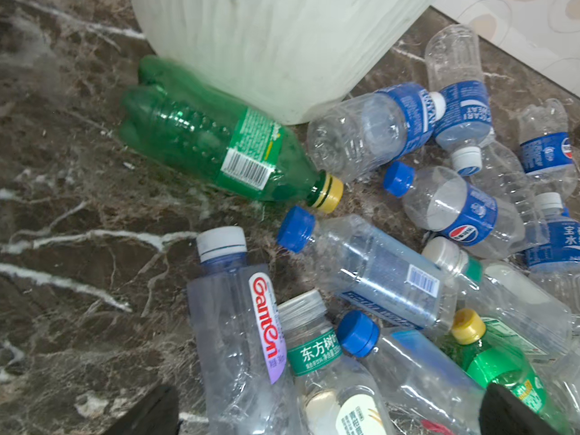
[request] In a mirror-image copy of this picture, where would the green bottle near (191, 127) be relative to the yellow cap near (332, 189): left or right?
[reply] right
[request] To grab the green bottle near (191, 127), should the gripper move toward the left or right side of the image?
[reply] left
